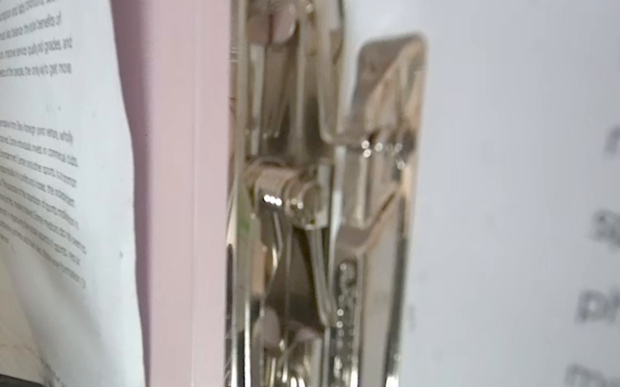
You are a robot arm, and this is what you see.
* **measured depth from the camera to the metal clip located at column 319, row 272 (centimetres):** 7.6
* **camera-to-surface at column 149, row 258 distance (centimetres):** 11.5
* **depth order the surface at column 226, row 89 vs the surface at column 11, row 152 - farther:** surface at column 11, row 152
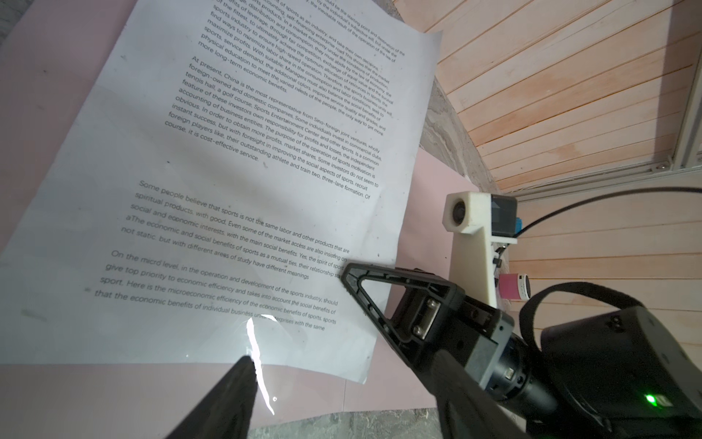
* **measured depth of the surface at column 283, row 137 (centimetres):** 18.8
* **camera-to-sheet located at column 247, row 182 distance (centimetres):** 17.3
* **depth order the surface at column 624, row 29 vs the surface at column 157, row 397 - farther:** surface at column 624, row 29
